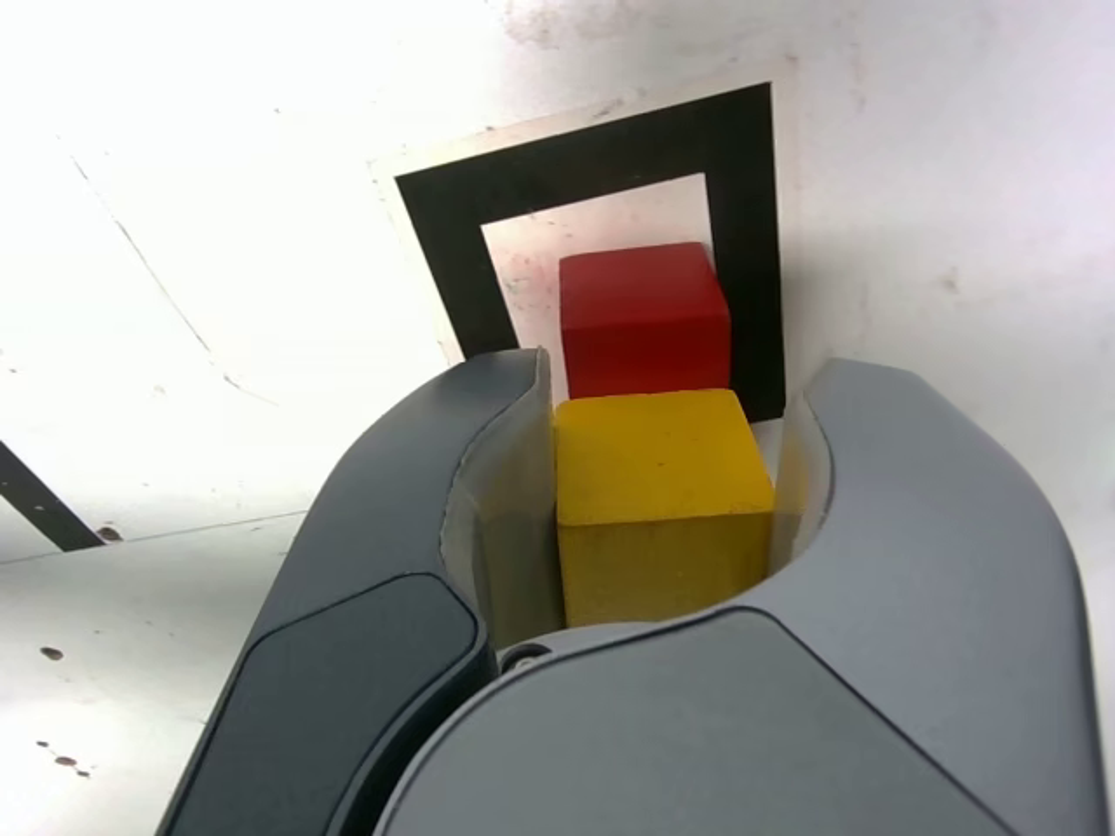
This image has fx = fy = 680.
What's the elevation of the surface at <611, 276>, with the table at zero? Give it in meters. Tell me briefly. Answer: It's 0.015 m up.
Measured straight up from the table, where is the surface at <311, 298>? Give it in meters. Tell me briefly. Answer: Its height is 0.000 m.
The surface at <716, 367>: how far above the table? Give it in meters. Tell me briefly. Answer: It's 0.041 m up.
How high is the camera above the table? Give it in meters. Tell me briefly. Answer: It's 0.180 m up.
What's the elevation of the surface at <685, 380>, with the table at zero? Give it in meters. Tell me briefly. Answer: It's 0.041 m up.
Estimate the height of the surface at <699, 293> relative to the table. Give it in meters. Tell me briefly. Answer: Its height is 0.029 m.
